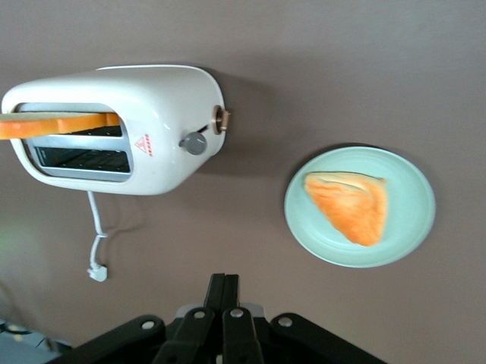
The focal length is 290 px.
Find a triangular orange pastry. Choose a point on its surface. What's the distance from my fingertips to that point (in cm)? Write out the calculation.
Where the fingertips would meet: pixel (228, 283), depth ≈ 15.5 cm
Triangular orange pastry: pixel (351, 205), depth ≈ 39.3 cm
Forward = object depth − fingertip depth = 39.3 − 15.5 = 23.8 cm
Right of the fingertips ≈ 15.1 cm
Down from the fingertips ≈ -2.3 cm
Straight-line distance = √(forward² + right² + down²) = √(23.8² + 15.1² + (-2.3)²) = 28.3 cm
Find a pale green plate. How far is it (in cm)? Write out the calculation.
Pixel: (410, 227)
Opposite edges: (284, 207), (435, 207)
Apparent span = 435 − 284 = 151 px
Actual span ≈ 20.6 cm
Distance = focal length × actual span ÷ apparent span = 290 × 20.6 ÷ 151 = 39.6 cm
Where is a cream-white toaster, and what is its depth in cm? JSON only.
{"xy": [121, 128], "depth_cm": 30.1}
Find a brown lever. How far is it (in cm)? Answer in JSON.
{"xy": [222, 120], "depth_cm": 39.4}
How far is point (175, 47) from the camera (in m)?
0.409
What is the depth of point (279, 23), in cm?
36.4
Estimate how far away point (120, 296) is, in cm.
69.2
